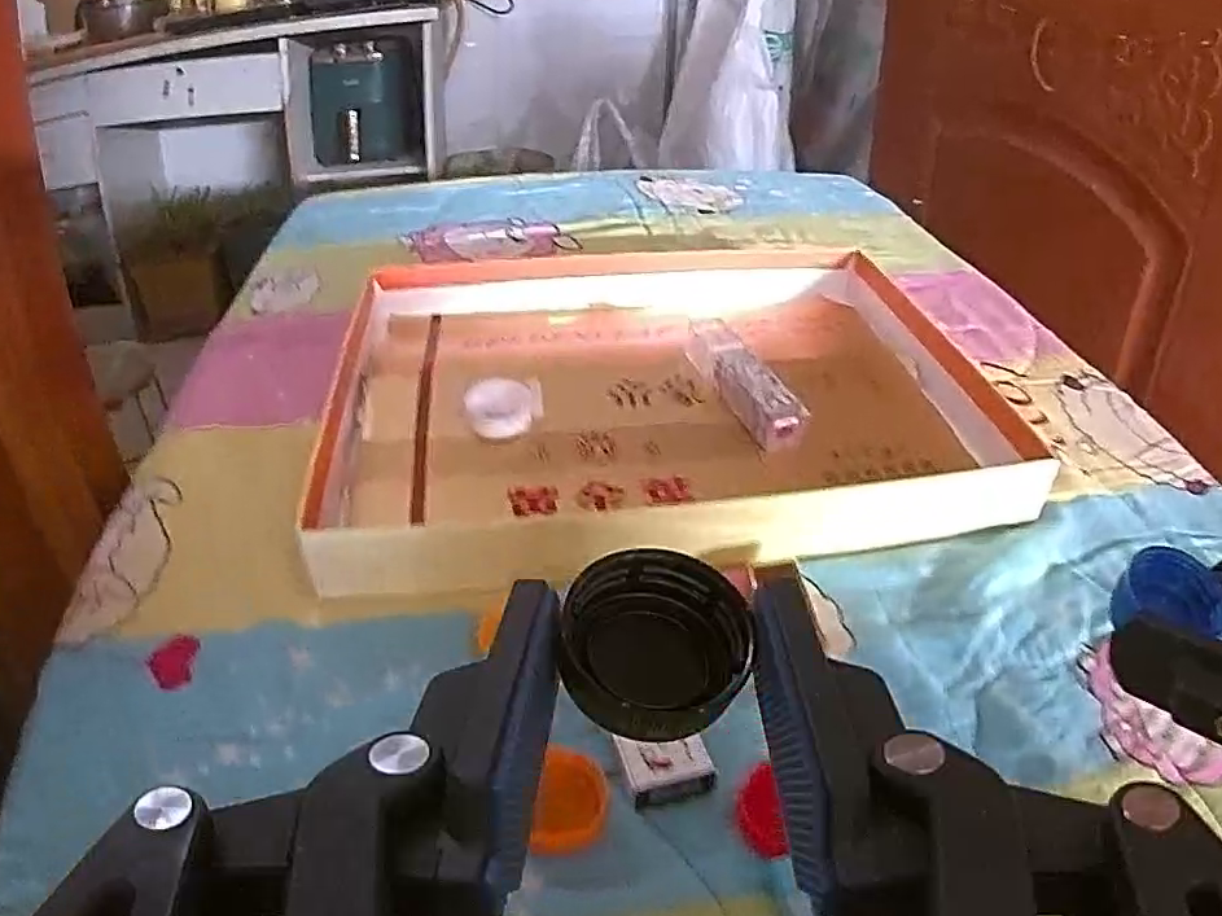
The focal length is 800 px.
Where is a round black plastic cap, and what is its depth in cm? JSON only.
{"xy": [656, 634], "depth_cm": 12.5}
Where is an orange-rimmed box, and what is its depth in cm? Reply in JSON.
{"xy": [909, 452], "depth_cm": 35.9}
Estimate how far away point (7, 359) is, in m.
0.225
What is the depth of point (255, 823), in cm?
6.9
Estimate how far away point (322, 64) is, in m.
1.584
